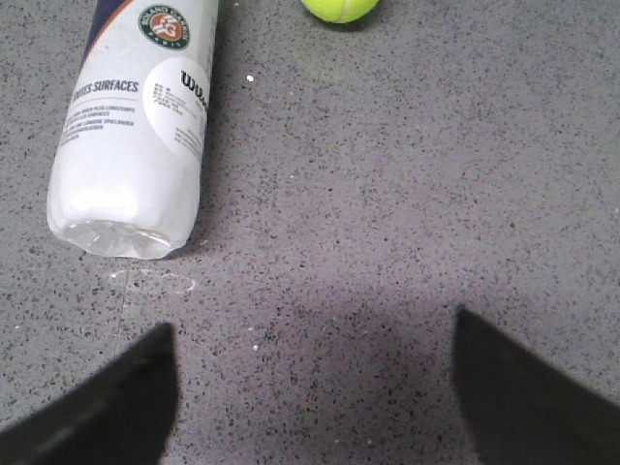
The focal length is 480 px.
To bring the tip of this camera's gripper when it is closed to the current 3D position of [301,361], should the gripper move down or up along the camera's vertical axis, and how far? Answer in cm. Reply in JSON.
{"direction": "down", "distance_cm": 4.5}

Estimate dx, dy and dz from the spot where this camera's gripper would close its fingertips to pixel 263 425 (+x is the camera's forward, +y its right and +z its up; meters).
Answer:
(0.132, -0.025, -0.074)

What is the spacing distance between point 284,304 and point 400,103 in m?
0.168

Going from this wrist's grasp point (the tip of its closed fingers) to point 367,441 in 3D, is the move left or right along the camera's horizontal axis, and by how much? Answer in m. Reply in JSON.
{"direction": "right", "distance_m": 0.028}

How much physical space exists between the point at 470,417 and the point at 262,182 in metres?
0.223

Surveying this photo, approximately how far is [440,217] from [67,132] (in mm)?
219

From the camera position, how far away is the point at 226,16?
0.365 m

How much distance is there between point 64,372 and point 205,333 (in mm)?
74

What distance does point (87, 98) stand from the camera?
243mm

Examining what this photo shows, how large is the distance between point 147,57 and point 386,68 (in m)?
0.176

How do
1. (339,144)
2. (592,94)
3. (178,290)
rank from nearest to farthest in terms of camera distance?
(178,290) → (339,144) → (592,94)

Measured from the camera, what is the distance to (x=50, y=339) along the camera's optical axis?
0.852ft

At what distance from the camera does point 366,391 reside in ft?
0.846

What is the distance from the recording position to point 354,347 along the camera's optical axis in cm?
26.7

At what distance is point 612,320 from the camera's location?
0.929 feet

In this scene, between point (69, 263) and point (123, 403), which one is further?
point (69, 263)

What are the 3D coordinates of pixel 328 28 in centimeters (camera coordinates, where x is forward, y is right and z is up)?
(36.6, 1.7, 14.7)

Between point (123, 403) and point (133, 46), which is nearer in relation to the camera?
point (123, 403)

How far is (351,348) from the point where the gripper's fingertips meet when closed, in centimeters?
15.7

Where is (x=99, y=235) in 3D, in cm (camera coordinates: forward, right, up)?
(24.4, -10.6, -0.7)

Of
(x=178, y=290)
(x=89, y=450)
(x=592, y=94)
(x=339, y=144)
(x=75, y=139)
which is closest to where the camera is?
(x=89, y=450)

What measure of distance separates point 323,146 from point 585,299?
186 millimetres

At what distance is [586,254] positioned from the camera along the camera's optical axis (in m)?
0.300

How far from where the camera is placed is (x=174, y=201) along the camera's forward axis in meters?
0.241

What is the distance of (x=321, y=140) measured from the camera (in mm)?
323

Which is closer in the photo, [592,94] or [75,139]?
[75,139]

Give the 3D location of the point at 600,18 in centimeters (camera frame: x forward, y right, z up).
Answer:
(39.0, 23.8, 16.4)
